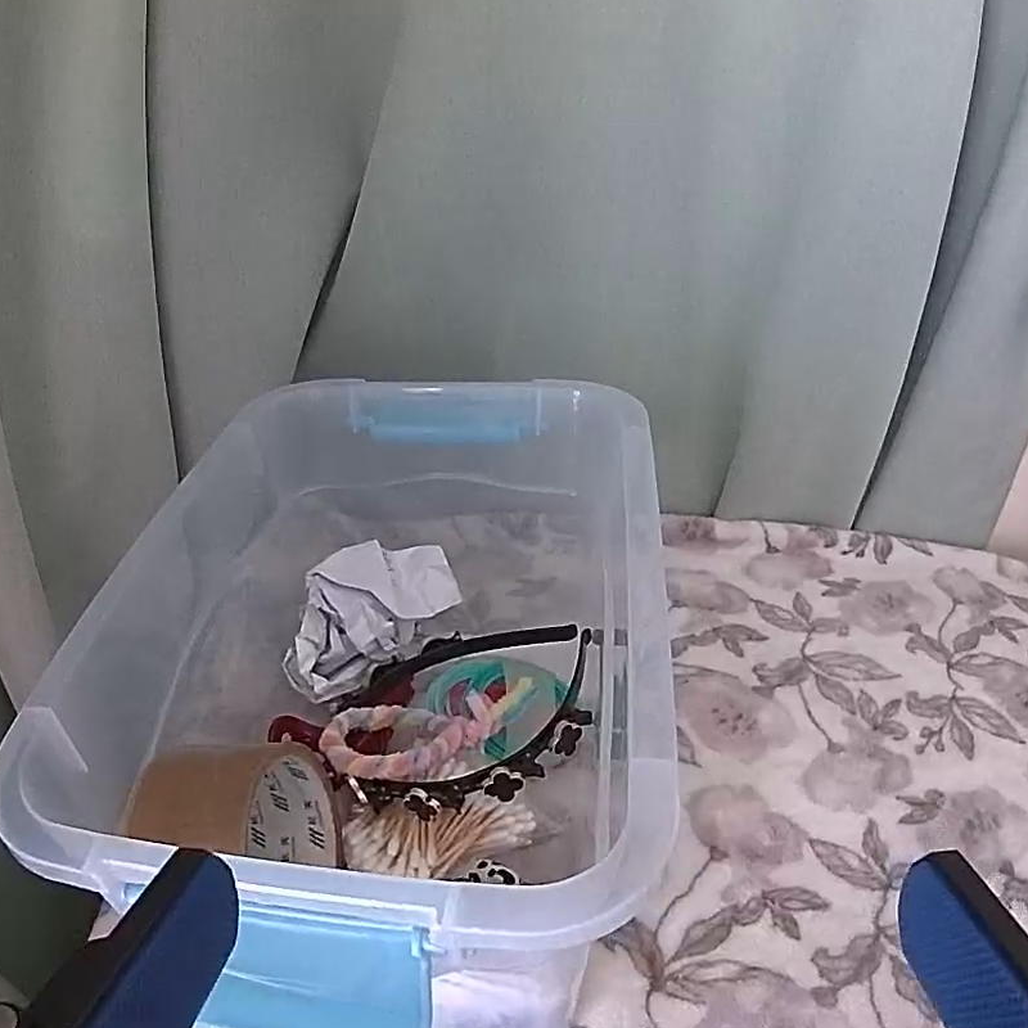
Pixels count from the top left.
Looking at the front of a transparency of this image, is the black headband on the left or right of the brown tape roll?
Right

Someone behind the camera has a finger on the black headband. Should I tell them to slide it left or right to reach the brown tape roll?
Left

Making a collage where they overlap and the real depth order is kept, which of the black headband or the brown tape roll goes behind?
The black headband

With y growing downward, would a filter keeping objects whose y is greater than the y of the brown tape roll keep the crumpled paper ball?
No

